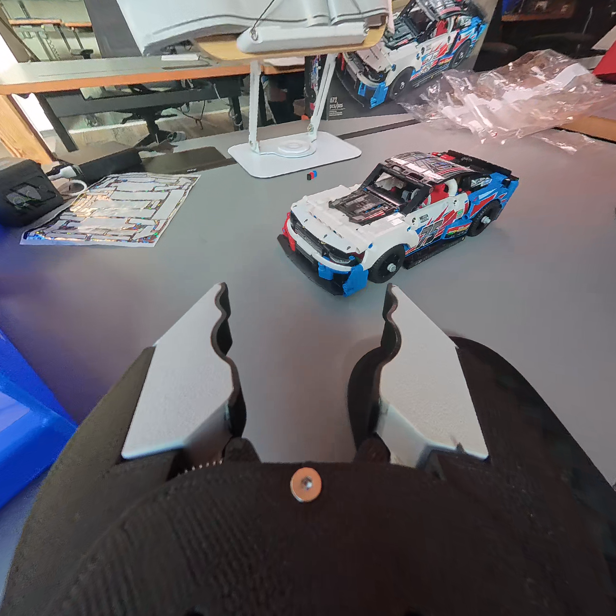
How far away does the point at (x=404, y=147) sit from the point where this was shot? Along the camera's viewing axis, the point at (x=404, y=147) is 51.9 cm out.
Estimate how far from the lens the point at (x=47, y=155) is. The point at (x=47, y=155) appears at a camera distance of 181.1 cm.
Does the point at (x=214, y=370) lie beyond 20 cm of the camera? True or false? False
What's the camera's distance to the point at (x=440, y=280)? Seen from the camera, the point at (x=440, y=280) lies at a depth of 26.8 cm.
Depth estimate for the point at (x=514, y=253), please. The z-distance from the camera to the point at (x=514, y=253) is 29.6 cm.
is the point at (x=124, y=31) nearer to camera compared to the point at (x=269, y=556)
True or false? False
